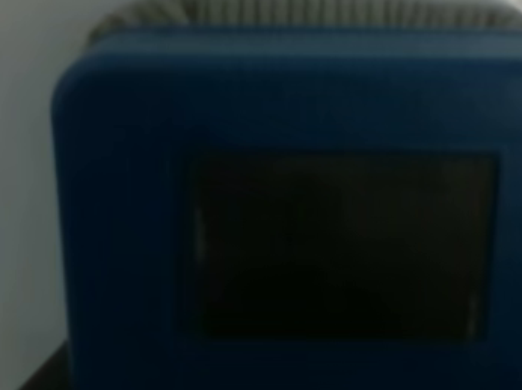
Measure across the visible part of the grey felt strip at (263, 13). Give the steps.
Physical size ≈ 4.9 cm
Opposite edges: (102, 18), (512, 7)
Apparent size = √((512 − 102)² + (18 − 7)²) = 410 px
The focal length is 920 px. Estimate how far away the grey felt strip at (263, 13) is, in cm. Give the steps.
Depth = focal length × physical size / apparent size = 920 × 4.9 / 410 = 11.0 cm
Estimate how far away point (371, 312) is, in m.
0.097
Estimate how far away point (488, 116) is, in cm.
9.1
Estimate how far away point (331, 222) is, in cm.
9.4
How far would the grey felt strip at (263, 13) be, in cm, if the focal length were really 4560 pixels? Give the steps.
Depth = focal length × physical size / apparent size = 4560 × 4.9 / 410 = 54.5 cm
